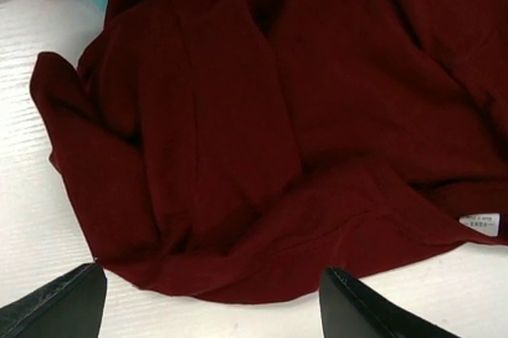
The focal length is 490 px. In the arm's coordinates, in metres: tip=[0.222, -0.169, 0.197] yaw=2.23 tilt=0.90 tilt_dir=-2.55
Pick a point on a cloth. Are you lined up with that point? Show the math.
Cloth: pixel (275, 118)
Going straight down, the gripper lands at: (199, 252)
Gap right in the image ≈ 0.042 m
Gap up in the image ≈ 0.076 m
Image right, in the arm's axes = (cos(yaw), sin(yaw)) = (cos(2.23), sin(2.23)) = (-0.612, 0.790)
Image up, in the arm's axes = (-sin(yaw), cos(yaw)) = (-0.790, -0.612)
Move = gap right * image right + gap up * image up = 0.042 * (-0.612, 0.790) + 0.076 * (-0.790, -0.612) = (-0.086, -0.013) m
Target = tip + move = (0.222, -0.169) + (-0.086, -0.013) = (0.136, -0.182) m
Distance to move = sqrt((-0.086)^2 + (-0.013)^2) = 0.087 m
Lined up (within 0.02 m)? 0.087 >= 0.02, so no
